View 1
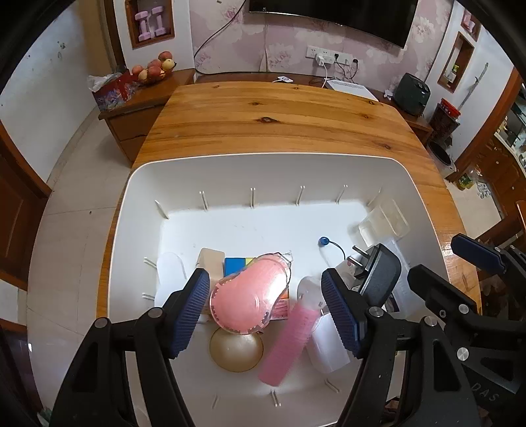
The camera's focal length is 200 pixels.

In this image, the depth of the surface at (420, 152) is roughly 37.2 cm.
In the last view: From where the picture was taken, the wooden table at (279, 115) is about 36.7 cm away.
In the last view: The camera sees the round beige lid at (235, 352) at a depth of 16.4 cm.
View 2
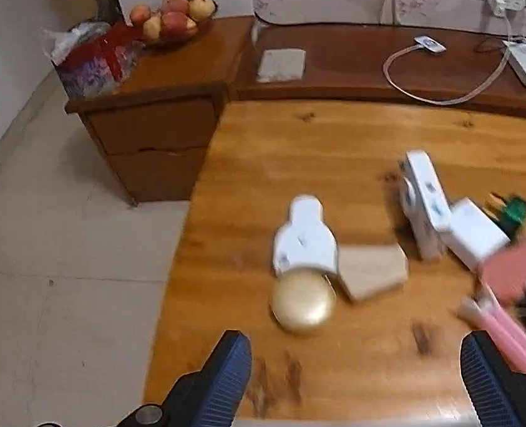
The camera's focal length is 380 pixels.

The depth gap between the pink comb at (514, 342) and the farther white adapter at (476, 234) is 6.1 cm.
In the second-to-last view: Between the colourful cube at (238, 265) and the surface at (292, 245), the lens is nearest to the colourful cube at (238, 265).
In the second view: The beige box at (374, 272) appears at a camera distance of 30.6 cm.
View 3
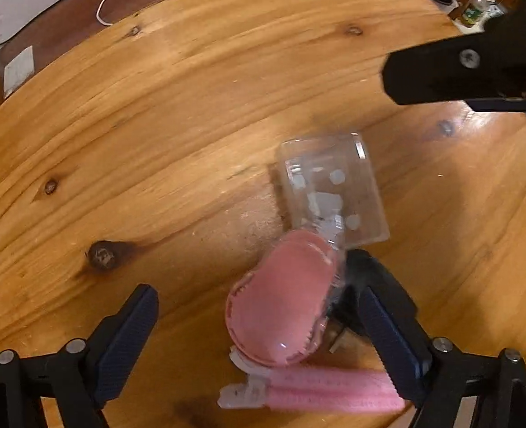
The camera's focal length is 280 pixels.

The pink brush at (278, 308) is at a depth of 11.8 cm.
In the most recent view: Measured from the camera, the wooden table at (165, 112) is 16.8 cm away.
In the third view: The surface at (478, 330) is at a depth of 14.8 cm.
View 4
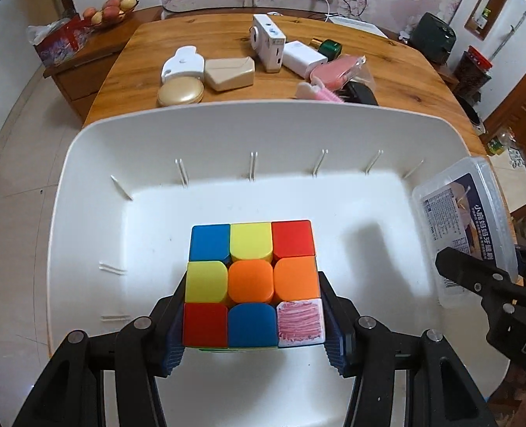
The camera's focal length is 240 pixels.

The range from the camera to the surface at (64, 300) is 9.2 cm.
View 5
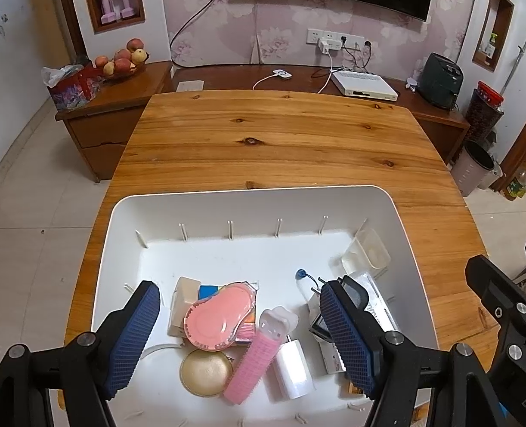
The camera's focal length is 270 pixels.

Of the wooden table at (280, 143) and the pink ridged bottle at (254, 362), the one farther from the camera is the wooden table.
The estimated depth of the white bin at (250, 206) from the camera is 29.5 cm.
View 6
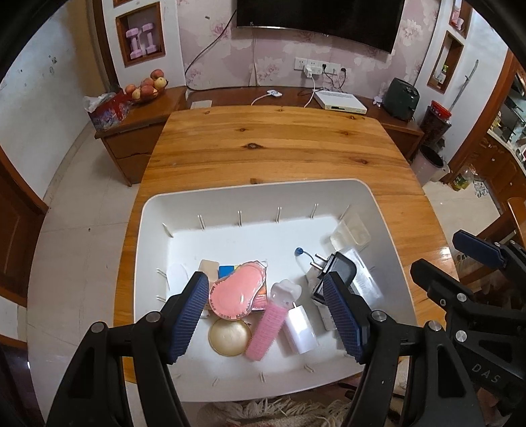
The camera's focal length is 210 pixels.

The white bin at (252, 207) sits 29.6 cm from the camera.
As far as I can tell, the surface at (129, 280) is 26.3 cm from the camera.
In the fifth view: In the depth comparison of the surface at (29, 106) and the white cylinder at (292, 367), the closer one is the white cylinder at (292, 367).
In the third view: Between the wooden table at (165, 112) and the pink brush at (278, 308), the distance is 13.9 cm.
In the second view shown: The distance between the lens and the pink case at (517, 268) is 27.2 cm.
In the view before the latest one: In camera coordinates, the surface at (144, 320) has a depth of 9.1 cm.
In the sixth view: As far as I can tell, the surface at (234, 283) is 20.8 cm from the camera.
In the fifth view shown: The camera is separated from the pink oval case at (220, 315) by 21.3 cm.
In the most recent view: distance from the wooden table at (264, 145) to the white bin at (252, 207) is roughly 20.3 cm
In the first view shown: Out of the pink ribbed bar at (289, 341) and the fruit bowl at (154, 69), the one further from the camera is the fruit bowl.
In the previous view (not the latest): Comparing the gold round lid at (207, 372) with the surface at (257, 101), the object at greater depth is the surface at (257, 101).
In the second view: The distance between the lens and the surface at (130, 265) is 119.7 cm.
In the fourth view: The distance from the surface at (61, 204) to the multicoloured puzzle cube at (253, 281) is 11.8 cm.
